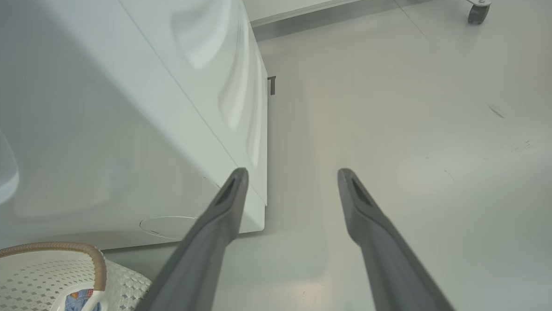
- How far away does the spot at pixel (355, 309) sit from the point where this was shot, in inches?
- 10.8in
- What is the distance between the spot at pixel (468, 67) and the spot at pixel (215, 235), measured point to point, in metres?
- 0.676m
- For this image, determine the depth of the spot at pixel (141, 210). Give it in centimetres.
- 25.6cm
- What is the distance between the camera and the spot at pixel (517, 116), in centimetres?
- 39.8cm
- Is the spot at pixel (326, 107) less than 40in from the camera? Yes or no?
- yes
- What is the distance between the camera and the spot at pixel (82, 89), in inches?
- 5.3in
